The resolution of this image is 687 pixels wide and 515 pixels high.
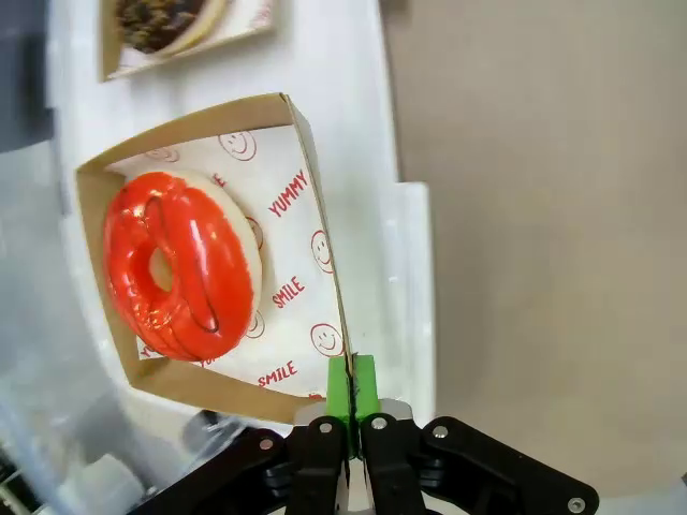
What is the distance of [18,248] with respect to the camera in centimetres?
26.8

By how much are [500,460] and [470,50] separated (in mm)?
193

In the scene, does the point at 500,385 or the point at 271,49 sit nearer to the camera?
the point at 271,49

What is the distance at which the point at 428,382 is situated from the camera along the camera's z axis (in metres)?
0.223

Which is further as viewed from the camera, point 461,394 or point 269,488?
point 461,394

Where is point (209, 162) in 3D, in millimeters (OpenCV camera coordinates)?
(-56, -42, 154)

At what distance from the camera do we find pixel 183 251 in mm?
143

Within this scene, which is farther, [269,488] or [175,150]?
[175,150]

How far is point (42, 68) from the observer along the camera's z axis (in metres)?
0.234

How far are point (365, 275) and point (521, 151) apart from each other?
0.114m

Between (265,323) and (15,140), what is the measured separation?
11.34 inches

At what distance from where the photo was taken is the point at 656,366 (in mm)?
195

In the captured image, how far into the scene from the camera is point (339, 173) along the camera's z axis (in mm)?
215

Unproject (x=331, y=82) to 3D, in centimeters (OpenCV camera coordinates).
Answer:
(-0.6, -10.0, 20.0)

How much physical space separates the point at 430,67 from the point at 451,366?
0.597ft

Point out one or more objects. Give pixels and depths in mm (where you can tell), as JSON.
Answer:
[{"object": "cardboard box", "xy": [312, 205]}, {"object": "red-glazed donut", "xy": [184, 274], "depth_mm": 146}]

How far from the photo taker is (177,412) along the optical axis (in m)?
0.343

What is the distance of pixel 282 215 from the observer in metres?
0.152
